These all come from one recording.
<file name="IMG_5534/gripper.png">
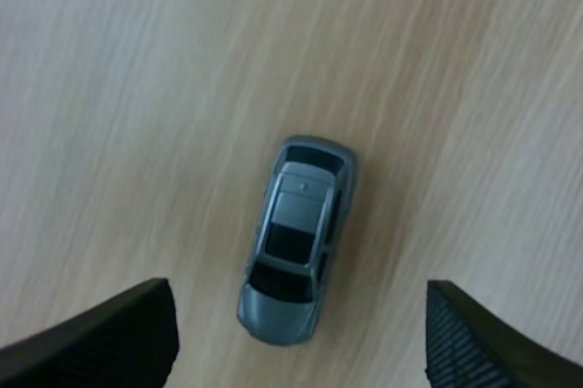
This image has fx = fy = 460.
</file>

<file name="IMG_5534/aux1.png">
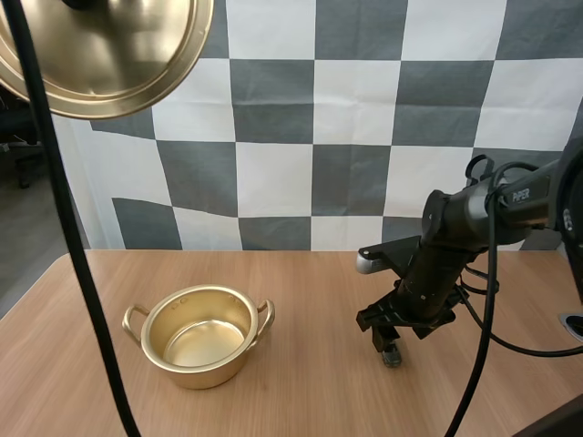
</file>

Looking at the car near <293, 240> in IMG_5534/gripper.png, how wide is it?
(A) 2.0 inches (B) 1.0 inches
B

